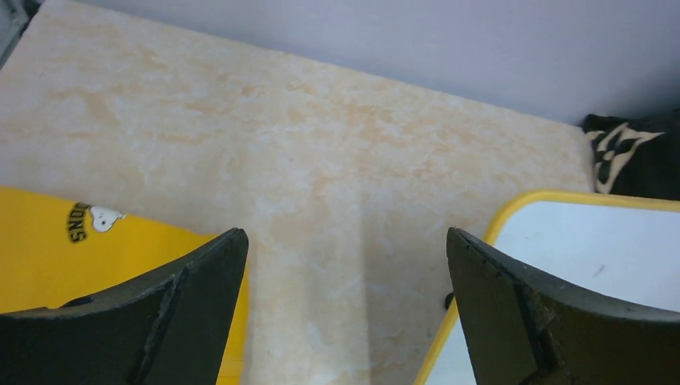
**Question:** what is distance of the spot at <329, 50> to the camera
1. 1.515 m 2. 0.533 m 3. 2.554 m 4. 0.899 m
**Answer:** 2.

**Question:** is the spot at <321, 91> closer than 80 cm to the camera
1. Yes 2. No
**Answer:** 1.

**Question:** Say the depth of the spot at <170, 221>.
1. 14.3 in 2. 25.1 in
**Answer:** 1.

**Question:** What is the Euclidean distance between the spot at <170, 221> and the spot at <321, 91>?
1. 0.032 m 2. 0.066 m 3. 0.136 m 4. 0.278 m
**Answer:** 4.

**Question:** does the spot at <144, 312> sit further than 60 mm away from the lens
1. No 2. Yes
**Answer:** 2.

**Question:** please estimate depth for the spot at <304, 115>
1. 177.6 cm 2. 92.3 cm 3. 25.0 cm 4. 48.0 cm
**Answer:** 4.

